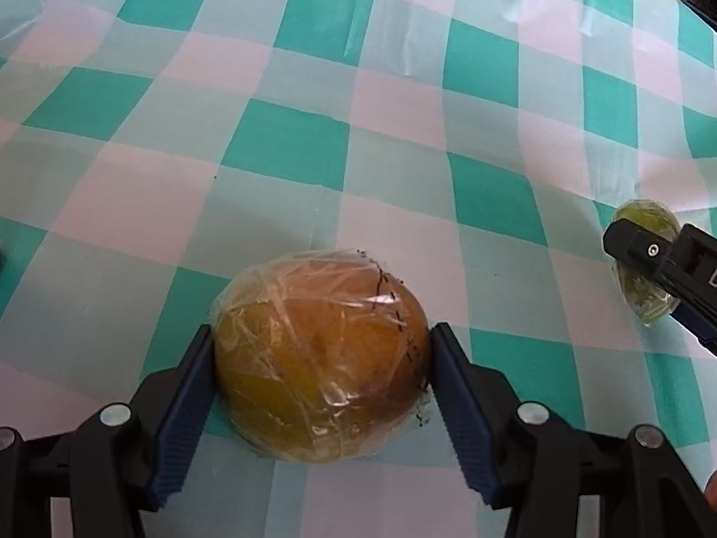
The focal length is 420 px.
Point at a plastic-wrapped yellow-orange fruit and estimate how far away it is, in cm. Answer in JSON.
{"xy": [322, 353], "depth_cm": 9.3}
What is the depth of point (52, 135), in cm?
17.2
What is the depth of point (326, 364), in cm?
9.2
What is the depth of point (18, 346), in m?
0.109
